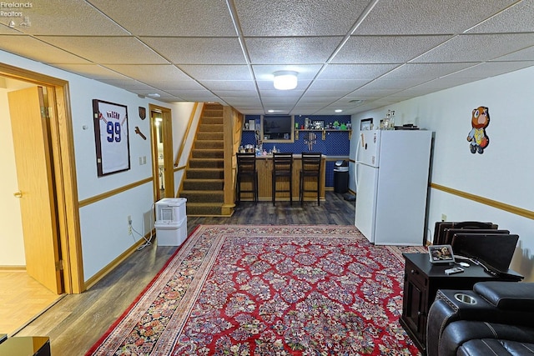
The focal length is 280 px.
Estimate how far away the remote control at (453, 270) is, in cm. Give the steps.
Edge pixels: (444, 273), (463, 269)
Physical size across the line of sight ≈ 13.8 cm
Size in the image = √((463 - 444)² + (273 - 269)²) = 19 px
Depth = focal length · physical size / size in the image = 280 · 13.8 / 19 = 203.4 cm
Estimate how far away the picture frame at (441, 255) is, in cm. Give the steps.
Edge pixels: (428, 253), (453, 253)
Physical size across the line of sight ≈ 18.8 cm
Size in the image = 453 - 428 = 25 px
Depth = focal length · physical size / size in the image = 280 · 18.8 / 25 = 210.6 cm
